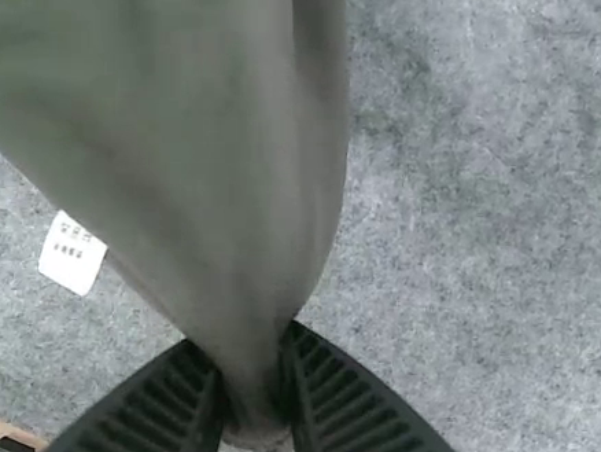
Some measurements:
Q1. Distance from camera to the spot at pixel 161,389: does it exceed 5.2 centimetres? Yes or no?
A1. Yes.

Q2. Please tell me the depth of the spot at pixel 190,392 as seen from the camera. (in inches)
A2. 4.3 inches.

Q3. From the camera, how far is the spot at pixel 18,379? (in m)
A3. Close to 0.246 metres.

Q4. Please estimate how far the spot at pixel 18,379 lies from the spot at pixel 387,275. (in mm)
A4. Somewhere around 152 millimetres.

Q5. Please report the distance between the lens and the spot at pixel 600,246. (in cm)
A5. 25.6 centimetres or so.

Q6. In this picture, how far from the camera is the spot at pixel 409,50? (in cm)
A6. The spot at pixel 409,50 sits about 22.8 centimetres away.

